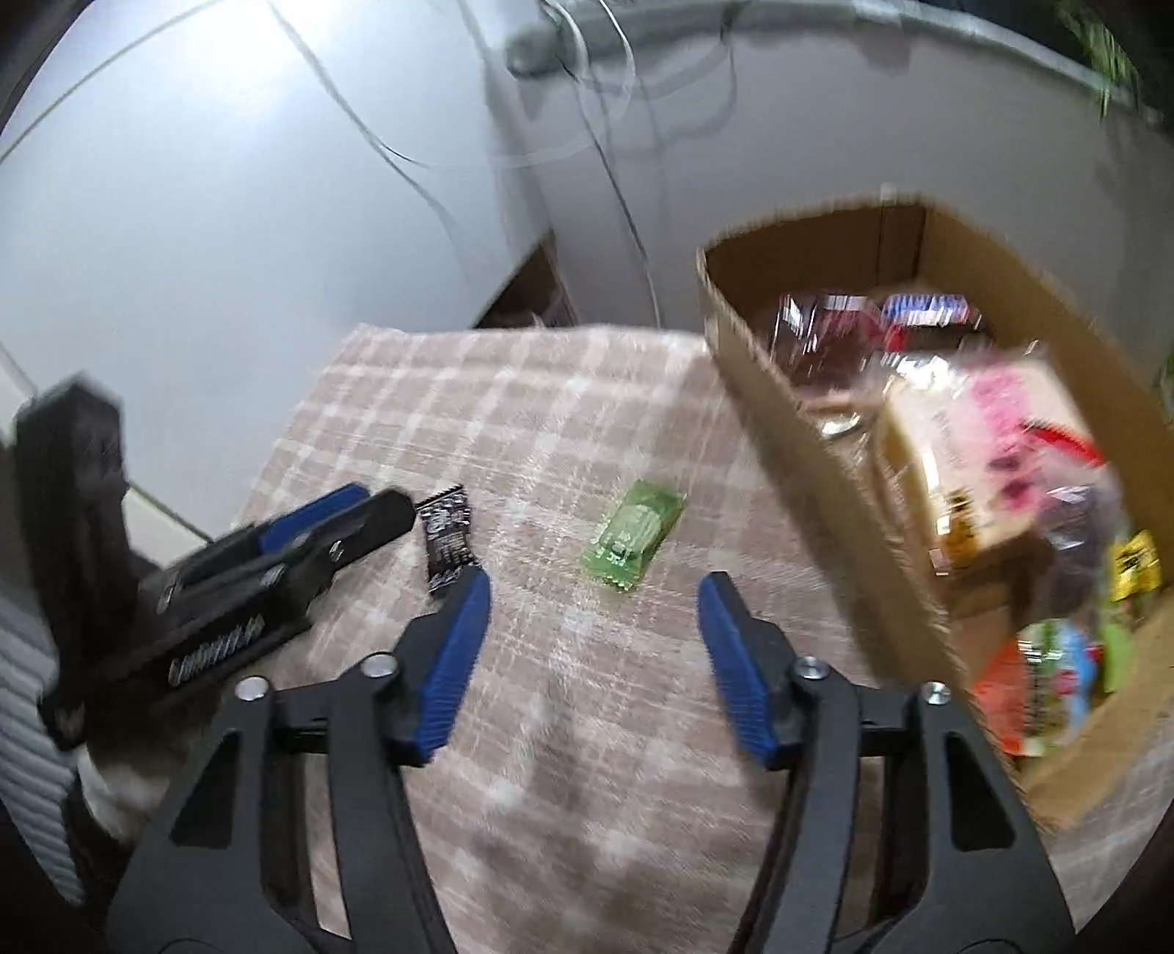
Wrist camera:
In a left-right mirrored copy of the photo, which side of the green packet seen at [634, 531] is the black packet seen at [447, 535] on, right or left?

Right.

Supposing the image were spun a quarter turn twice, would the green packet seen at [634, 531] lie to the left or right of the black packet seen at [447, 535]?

Left.

